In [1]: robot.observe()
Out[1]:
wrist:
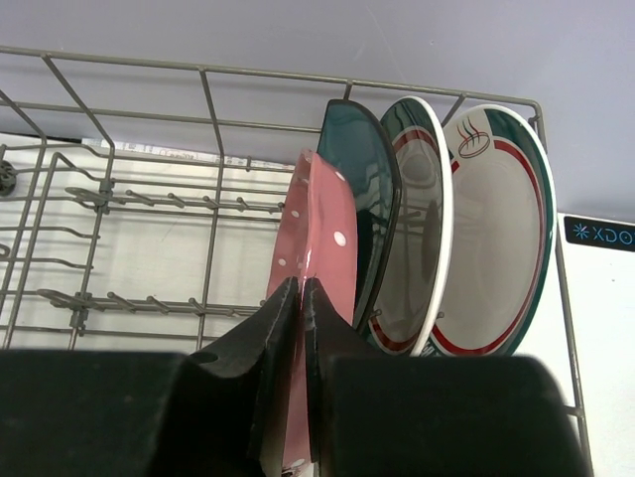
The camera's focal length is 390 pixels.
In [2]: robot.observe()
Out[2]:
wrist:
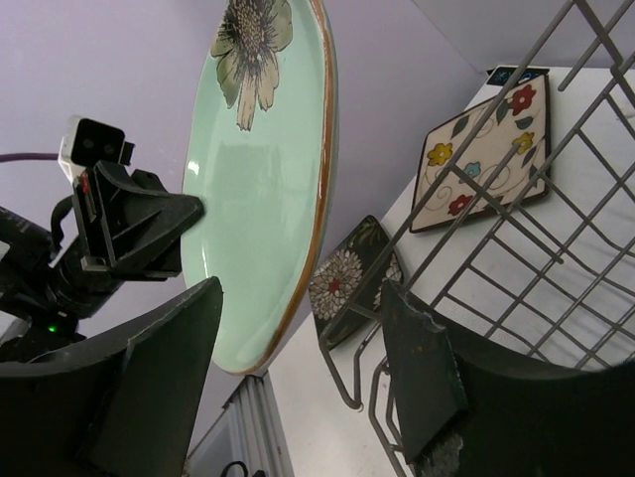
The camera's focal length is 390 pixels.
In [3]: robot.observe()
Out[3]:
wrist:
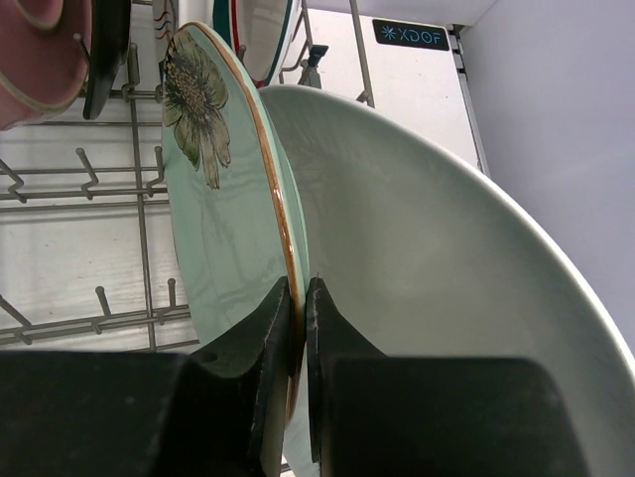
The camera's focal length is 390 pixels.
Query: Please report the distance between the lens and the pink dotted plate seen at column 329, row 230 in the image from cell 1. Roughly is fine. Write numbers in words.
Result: seven inches
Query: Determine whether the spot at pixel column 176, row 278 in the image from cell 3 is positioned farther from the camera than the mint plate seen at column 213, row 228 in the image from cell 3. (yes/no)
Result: yes
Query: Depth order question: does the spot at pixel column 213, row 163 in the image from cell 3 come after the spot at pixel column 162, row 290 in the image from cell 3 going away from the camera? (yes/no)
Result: no
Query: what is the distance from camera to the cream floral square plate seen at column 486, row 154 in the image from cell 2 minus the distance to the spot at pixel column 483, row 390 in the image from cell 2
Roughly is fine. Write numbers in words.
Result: twenty inches
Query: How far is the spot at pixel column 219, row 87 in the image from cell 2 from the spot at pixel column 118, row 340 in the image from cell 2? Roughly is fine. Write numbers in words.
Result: eight inches
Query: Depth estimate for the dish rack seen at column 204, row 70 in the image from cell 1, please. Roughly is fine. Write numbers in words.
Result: eleven inches
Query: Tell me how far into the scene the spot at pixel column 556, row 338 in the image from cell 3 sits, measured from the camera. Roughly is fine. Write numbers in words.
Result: four inches
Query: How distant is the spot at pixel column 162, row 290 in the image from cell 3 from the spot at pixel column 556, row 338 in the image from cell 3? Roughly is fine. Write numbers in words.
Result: twelve inches
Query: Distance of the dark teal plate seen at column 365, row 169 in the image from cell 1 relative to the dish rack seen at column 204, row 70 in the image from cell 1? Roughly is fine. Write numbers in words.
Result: five inches
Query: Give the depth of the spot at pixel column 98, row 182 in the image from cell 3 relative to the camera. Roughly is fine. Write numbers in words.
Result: thirteen inches
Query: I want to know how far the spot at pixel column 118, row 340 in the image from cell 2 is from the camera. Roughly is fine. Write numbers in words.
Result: three inches
